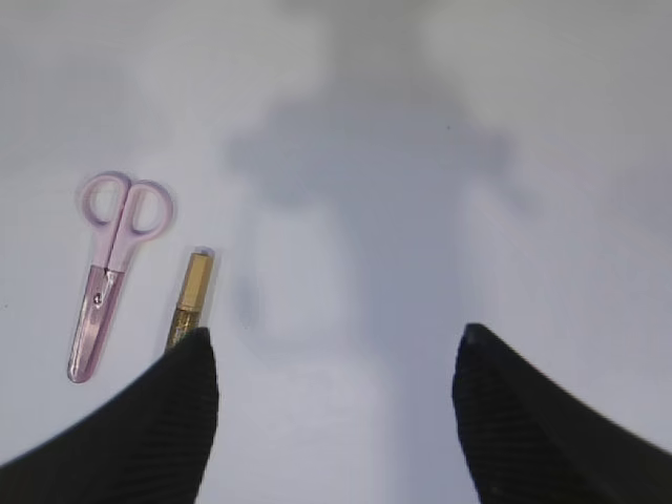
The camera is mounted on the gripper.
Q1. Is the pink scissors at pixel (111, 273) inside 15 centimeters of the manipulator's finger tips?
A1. no

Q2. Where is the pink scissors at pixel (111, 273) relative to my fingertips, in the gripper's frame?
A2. left: 12.6 centimeters; down: 7.3 centimeters; forward: 16.8 centimeters

